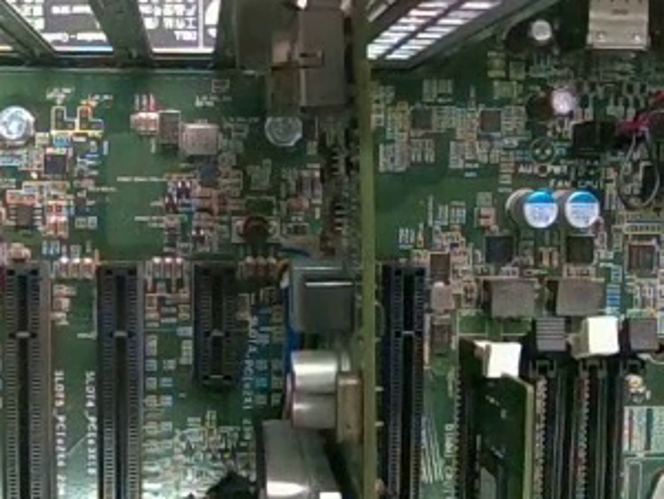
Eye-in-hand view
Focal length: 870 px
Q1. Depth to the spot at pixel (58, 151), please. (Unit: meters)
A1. around 0.184 meters

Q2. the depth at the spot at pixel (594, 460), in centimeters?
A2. around 20.5 centimeters

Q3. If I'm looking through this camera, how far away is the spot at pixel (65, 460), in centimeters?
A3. around 18.8 centimeters

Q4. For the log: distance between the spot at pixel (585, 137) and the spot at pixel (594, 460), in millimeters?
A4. around 74 millimeters

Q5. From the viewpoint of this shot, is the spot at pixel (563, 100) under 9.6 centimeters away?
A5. no

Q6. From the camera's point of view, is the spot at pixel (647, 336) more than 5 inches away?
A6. yes

